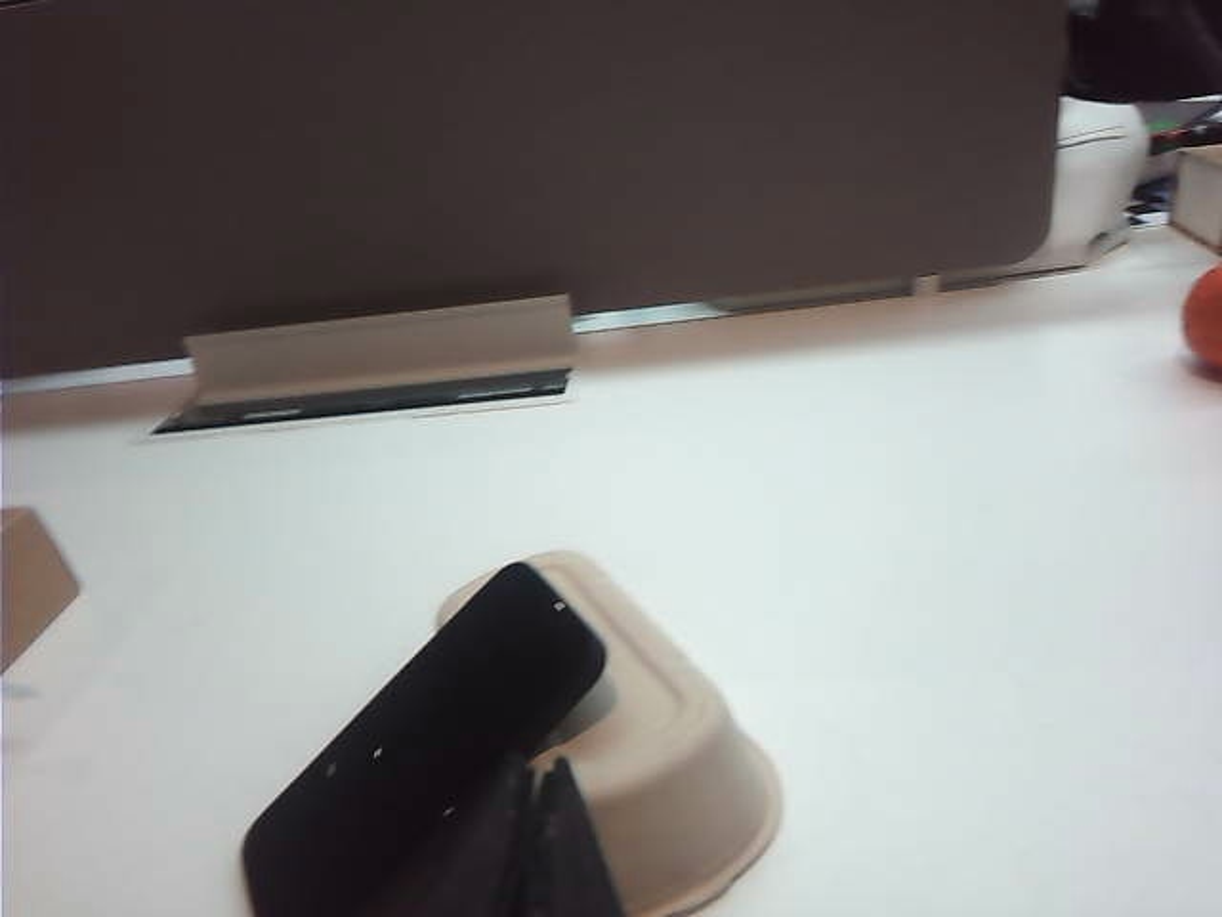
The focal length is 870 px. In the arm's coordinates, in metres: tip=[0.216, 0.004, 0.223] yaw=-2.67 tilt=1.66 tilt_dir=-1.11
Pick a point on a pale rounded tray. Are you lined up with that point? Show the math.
Pale rounded tray: at (707, 767)
Going straight down, the gripper lands: below the image
Error right in the image ≈ 0.013 m
Error up in the image ≈ 0.163 m
Image right, in the arm's axes = (cos(yaw), sin(yaw)) = (cos(-2.67), sin(-2.67)) = (-0.891, -0.454)
Image up, in the arm's axes = (-sin(yaw), cos(yaw)) = (0.454, -0.891)
Move = error right × image right + error up × image up = 0.013 × (-0.891, -0.454) + 0.163 × (0.454, -0.891) = (0.062, -0.151) m
New position = tip + move = (0.216, 0.004) + (0.062, -0.151) = (0.278, -0.147) m
Distance to move = √(0.062² + (-0.151)²) = 0.163 m
Lined up (within 0.02 m)? 0.163 ≥ 0.02, so no
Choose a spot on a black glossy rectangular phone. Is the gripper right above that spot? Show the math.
Black glossy rectangular phone: at (430, 747)
Going straight down, the gripper lands: below the image
Error right in the image ≈ -0.085 m
Error up in the image ≈ 0.167 m
Image right, in the arm's axes = (cos(yaw), sin(yaw)) = (cos(-2.67), sin(-2.67)) = (-0.891, -0.454)
Image up, in the arm's axes = (-sin(yaw), cos(yaw)) = (0.454, -0.891)
Move = error right × image right + error up × image up = -0.085 × (-0.891, -0.454) + 0.167 × (0.454, -0.891) = (0.152, -0.110) m
New position = tip + move = (0.216, 0.004) + (0.152, -0.110) = (0.368, -0.106) m
Distance to move = √(0.152² + (-0.110)²) = 0.188 m
Lined up (within 0.02 m)? 0.188 ≥ 0.02, so no
